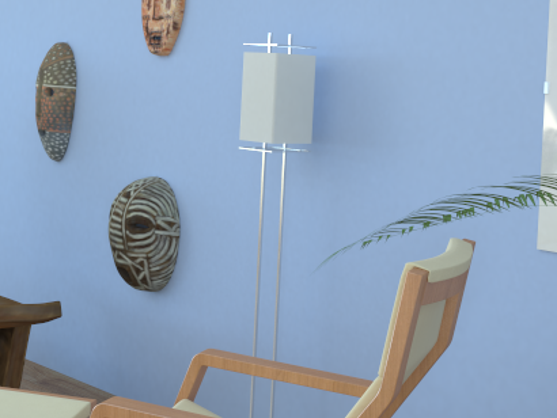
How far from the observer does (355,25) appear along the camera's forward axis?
13.2 feet

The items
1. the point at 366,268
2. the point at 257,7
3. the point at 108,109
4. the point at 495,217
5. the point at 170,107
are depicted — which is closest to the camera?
the point at 495,217

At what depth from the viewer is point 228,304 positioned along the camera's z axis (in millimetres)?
4604

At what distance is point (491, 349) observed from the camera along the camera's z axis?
3.64m

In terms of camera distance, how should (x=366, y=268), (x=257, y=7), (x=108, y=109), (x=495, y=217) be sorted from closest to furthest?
(x=495, y=217) < (x=366, y=268) < (x=257, y=7) < (x=108, y=109)

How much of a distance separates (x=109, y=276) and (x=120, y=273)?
1.03 ft

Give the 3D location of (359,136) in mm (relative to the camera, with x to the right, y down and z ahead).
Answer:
(271, -244, 4035)

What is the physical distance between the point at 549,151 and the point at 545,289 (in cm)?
40

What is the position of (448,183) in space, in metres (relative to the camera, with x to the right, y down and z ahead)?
(0.53, -0.08, 3.73)

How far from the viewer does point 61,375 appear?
551 cm

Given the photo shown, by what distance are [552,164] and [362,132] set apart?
797 millimetres

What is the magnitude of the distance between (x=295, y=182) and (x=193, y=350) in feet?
2.94

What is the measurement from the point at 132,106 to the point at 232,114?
0.68 metres

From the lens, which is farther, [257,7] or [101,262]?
[101,262]

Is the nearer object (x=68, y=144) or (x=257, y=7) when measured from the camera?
(x=257, y=7)

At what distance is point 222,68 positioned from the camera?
15.1 ft

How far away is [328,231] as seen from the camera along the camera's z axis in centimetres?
417

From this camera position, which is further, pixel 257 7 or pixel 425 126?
pixel 257 7

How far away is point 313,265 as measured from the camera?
4232mm

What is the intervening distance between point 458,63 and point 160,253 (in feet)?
5.38

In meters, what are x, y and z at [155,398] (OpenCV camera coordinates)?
(-0.49, 0.75, 4.99)

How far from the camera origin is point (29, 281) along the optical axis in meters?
5.75

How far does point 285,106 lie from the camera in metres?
4.01
